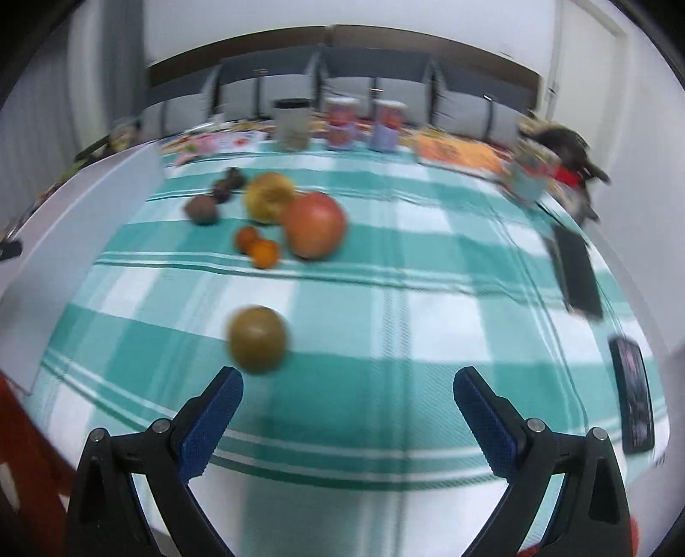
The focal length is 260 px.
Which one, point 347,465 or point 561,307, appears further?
point 561,307

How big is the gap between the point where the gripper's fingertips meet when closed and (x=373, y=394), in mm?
63

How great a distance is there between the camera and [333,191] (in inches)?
14.82

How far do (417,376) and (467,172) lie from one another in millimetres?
471

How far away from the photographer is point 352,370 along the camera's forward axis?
0.627 feet

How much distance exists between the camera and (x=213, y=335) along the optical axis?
0.203 meters

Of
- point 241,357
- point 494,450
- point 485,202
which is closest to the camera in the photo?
point 494,450

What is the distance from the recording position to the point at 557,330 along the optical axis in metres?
0.219

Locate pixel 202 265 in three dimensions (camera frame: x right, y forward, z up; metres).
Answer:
(-0.159, 0.260, 0.032)

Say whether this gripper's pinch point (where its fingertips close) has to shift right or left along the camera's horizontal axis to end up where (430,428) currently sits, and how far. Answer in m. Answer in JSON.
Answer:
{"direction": "right", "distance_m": 0.057}

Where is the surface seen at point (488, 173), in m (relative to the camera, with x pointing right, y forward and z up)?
(0.305, 0.464, 0.260)

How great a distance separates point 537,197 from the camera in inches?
14.92

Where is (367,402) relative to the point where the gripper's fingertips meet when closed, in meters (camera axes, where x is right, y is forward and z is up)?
(0.013, 0.045, -0.039)

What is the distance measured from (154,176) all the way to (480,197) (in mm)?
617

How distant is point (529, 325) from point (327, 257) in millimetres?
225

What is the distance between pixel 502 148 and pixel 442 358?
142.5 cm

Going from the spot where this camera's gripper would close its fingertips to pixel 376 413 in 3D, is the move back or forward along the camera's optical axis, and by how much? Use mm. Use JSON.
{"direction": "forward", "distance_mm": 40}

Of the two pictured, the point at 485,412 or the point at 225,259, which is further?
the point at 225,259

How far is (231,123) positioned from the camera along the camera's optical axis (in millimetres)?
1044

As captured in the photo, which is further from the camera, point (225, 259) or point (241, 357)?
point (225, 259)

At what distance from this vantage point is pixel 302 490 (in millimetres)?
131

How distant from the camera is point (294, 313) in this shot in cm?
22.4

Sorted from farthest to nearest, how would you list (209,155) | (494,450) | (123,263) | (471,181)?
(209,155) > (471,181) > (123,263) > (494,450)

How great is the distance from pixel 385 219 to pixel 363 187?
0.097m

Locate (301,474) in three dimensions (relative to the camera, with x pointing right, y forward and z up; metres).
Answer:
(-0.029, 0.138, -0.114)

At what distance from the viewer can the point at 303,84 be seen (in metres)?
1.004

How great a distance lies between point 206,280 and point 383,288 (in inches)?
7.04
